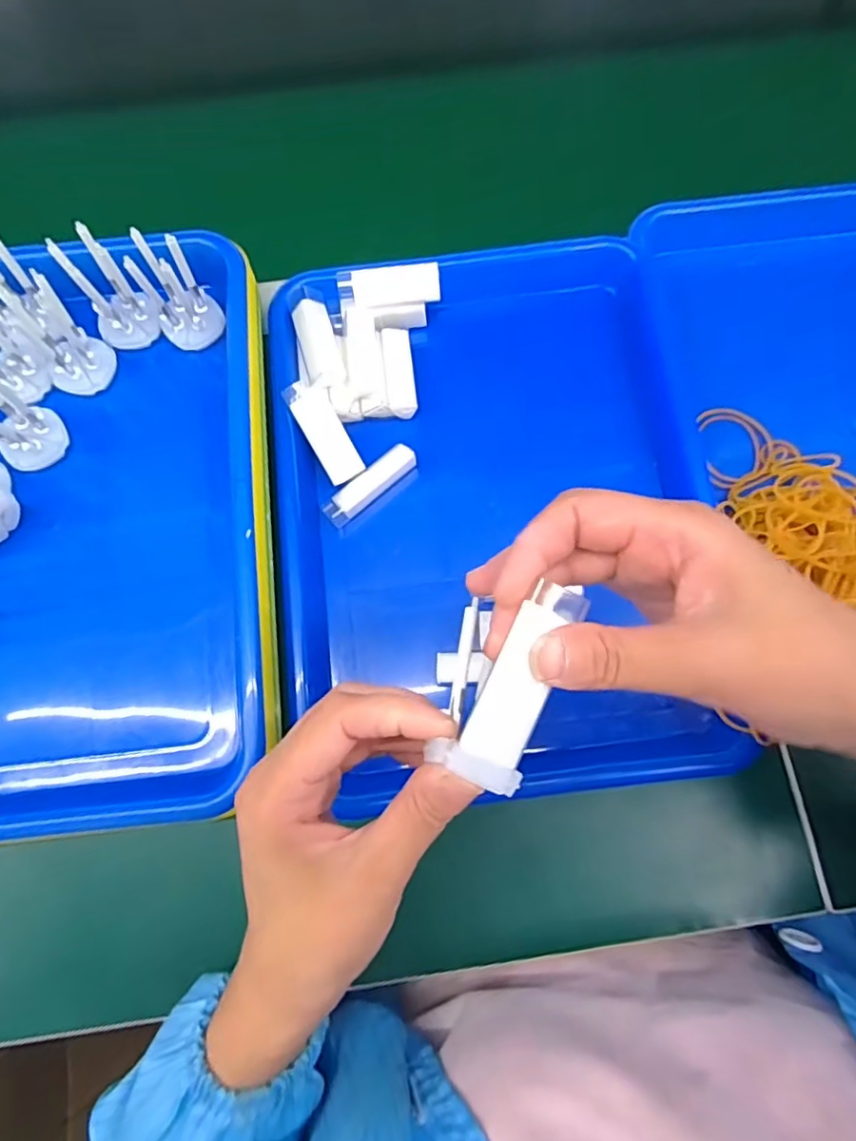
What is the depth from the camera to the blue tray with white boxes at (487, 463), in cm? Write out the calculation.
Edge pixels: (523, 246), (523, 797)
Actual size across the line of sight ~ 34.1 cm
Apparent size = 797 - 246 = 551 px
Focal length ~ 590 px
Distance from the camera = focal length * actual size / apparent size = 590 * 34.1 / 551 = 36.5 cm
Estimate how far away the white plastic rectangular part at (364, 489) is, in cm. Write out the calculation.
Edge pixels: (329, 518), (413, 450)
Actual size across the line of sight ~ 6.6 cm
Apparent size = sqrt((413 - 329)**2 + (518 - 450)**2) = 108 px
Distance from the camera = focal length * actual size / apparent size = 590 * 6.6 / 108 = 36.1 cm
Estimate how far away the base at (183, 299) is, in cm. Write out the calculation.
Edge pixels: (132, 227), (209, 347)
Actual size across the line of sight ~ 8.2 cm
Apparent size = sqrt((209 - 132)**2 + (347 - 227)**2) = 143 px
Distance from the camera = focal length * actual size / apparent size = 590 * 8.2 / 143 = 33.8 cm
